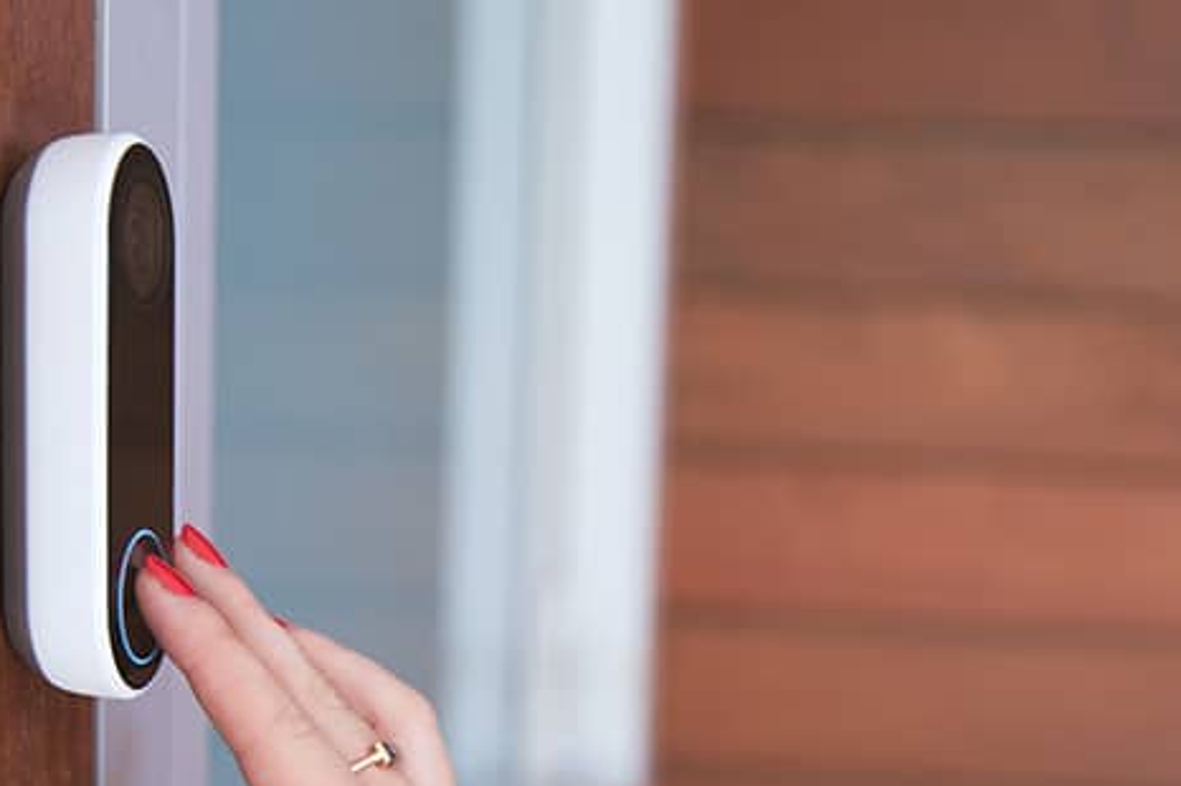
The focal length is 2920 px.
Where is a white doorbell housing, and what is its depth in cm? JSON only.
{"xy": [87, 409], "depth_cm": 64.7}
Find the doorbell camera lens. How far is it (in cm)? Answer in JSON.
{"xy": [143, 237], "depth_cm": 66.8}
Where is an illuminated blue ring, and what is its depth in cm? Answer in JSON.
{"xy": [120, 597], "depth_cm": 66.2}
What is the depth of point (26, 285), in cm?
63.9
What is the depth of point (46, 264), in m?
0.638
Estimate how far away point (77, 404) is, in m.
0.646
